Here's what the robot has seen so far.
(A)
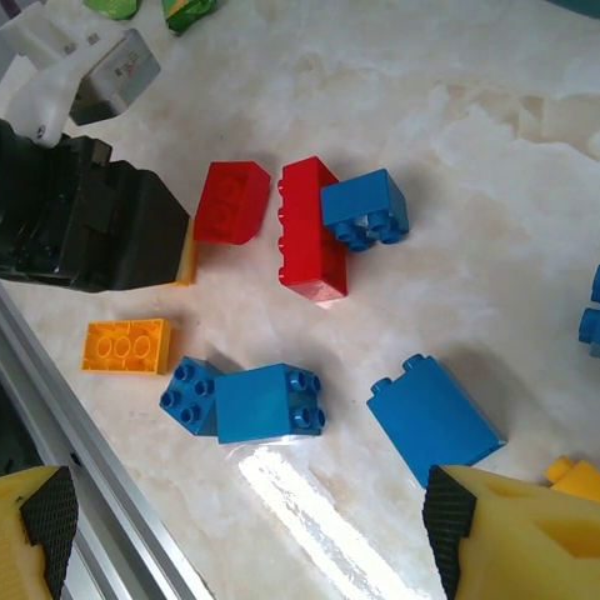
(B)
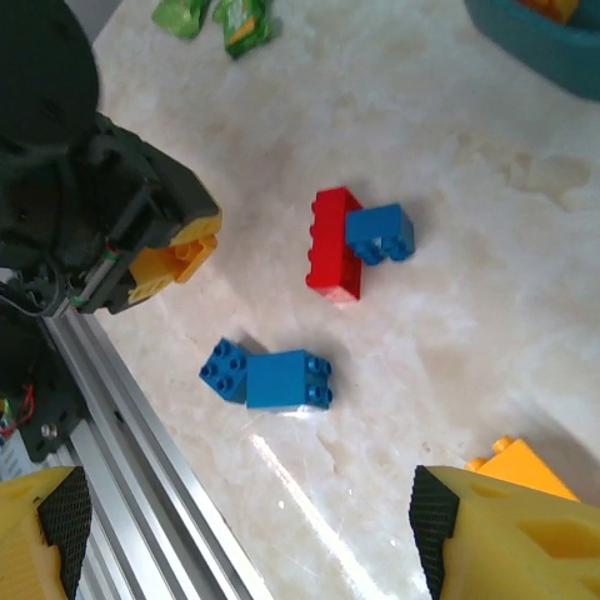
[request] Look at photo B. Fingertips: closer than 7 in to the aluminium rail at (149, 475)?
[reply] No.
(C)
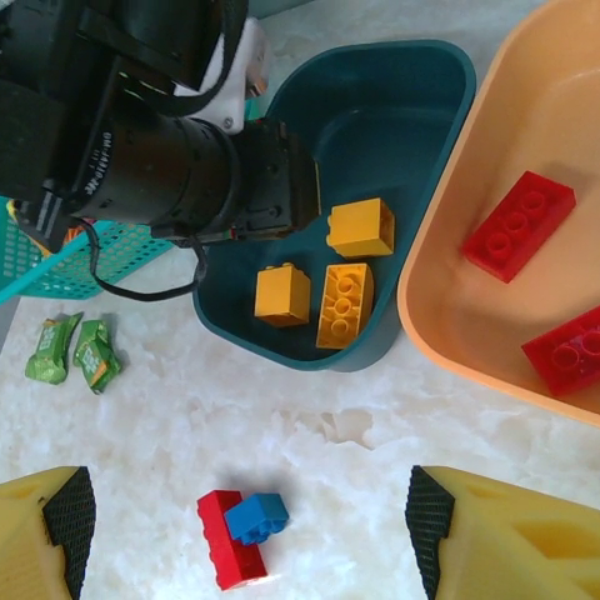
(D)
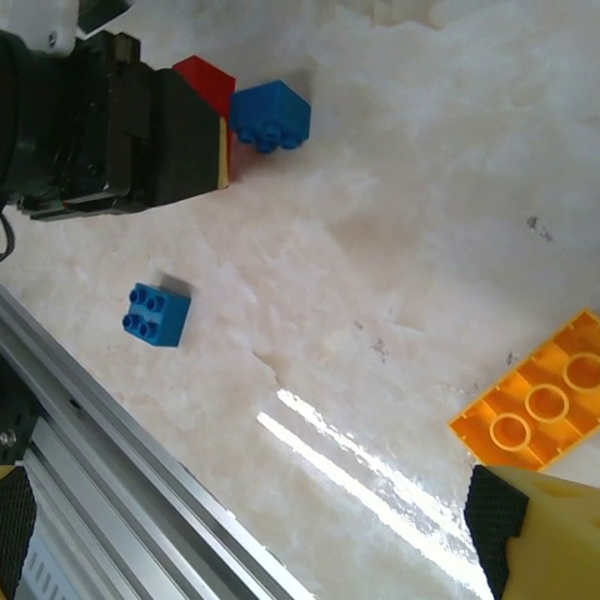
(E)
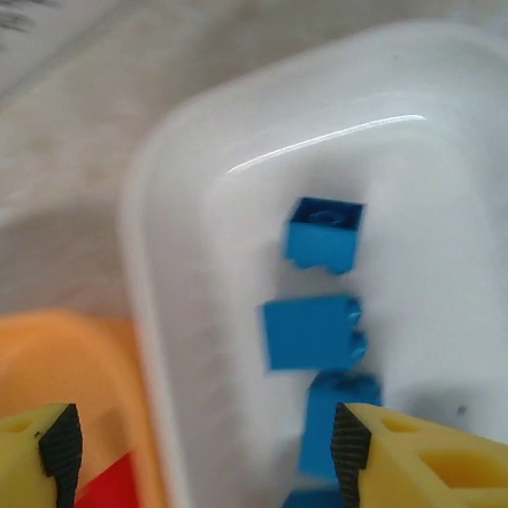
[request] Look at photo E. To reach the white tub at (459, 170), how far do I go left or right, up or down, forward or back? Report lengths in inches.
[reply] Right 4.6 in, up 0.7 in, forward 5.2 in.
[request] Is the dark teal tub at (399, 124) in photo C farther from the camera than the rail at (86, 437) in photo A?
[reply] Yes.
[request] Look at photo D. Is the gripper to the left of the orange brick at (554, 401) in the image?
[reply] Yes.
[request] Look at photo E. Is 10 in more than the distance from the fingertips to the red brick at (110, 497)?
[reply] Yes.
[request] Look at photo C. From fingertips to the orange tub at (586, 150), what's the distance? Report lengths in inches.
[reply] 13.2 in.
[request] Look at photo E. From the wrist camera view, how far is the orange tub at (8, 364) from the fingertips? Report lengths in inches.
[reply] 9.8 in.
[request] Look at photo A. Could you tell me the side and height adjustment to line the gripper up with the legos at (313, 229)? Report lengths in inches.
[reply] Right 1.2 in, up 0.2 in.
